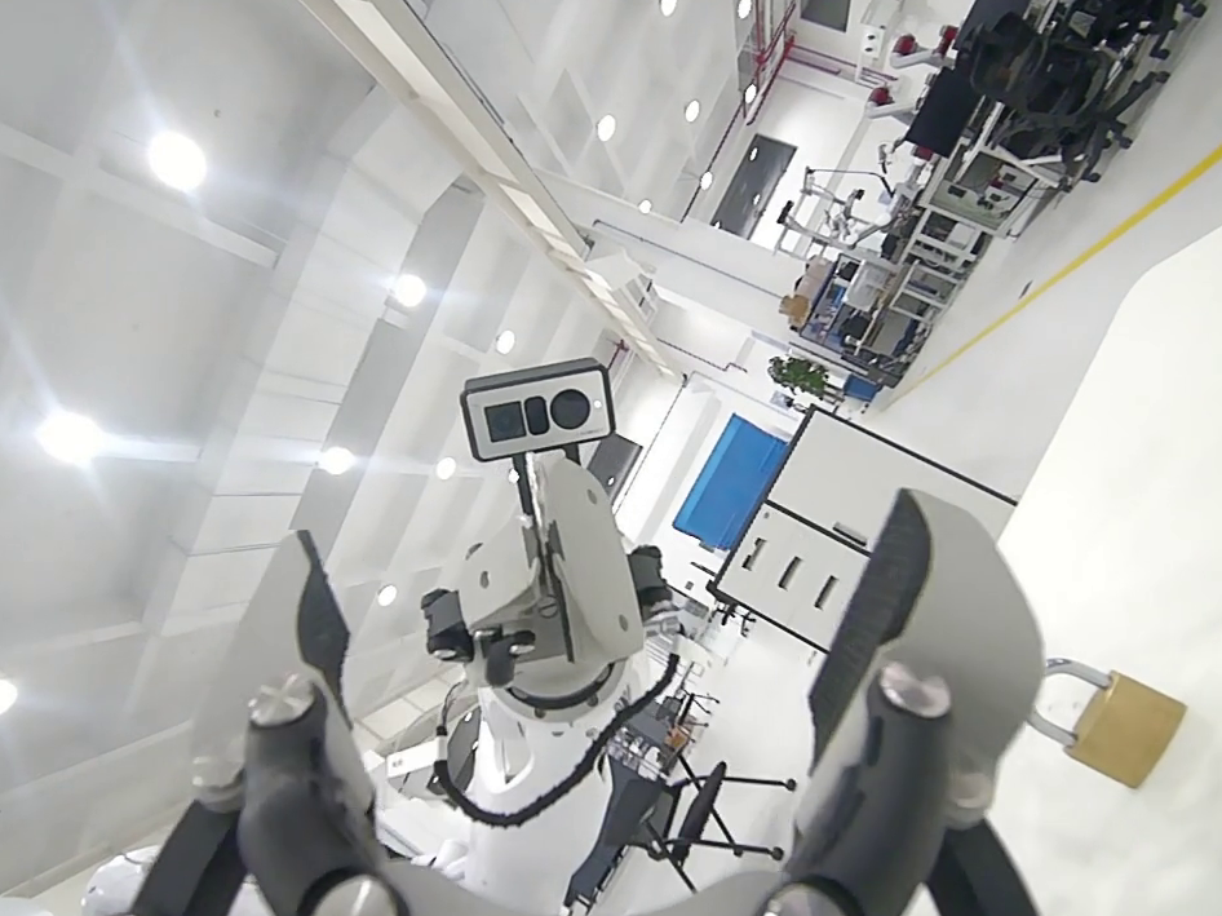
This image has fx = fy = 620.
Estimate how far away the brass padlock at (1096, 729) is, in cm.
27.6
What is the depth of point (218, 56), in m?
2.611
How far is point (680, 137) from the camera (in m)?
5.611
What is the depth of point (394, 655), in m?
5.912
